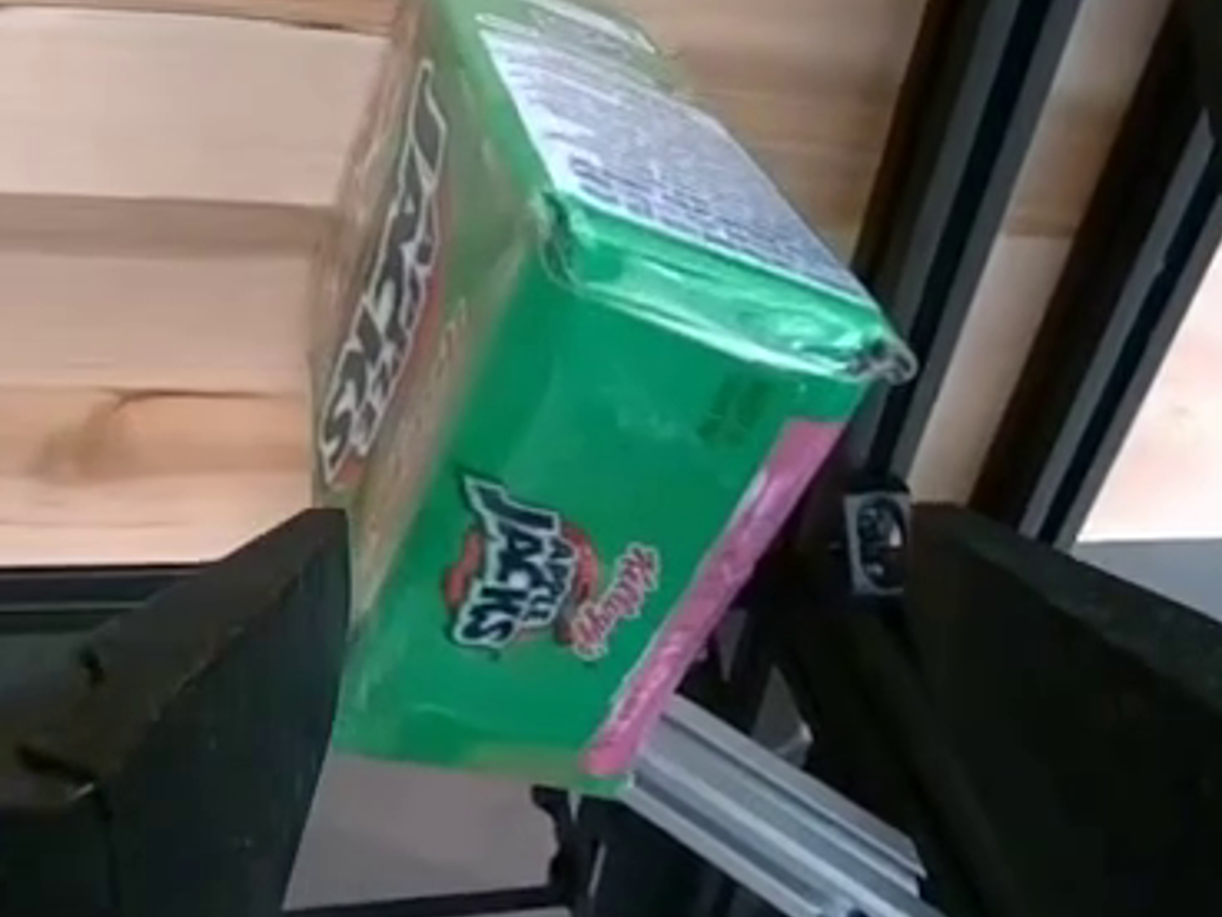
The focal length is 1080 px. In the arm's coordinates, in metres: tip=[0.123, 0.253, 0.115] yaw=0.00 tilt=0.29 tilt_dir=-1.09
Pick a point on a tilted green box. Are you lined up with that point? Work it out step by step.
Tilted green box: pixel (569, 397)
Going straight down, the gripper lands at: (623, 478)
Offset right in the image ≈ -0.006 m
Offset up in the image ≈ 0.011 m
Image right, in the arm's axes = (cos(yaw), sin(yaw)) = (cos(0.00), sin(0.00)) = (1.000, 0.000)
Image up, in the arm's axes = (-sin(yaw), cos(yaw)) = (0.000, 1.000)
Move = offset right × image right + offset up × image up = -0.006 × (1.000, 0.000) + 0.011 × (0.000, 1.000) = (-0.006, 0.011) m
New position = tip + move = (0.123, 0.253) + (-0.006, 0.011) = (0.117, 0.264) m
Distance to move = √((-0.006)² + 0.011²) = 0.013 m
Lined up (within 0.02 m)? 0.013 < 0.02, so yes
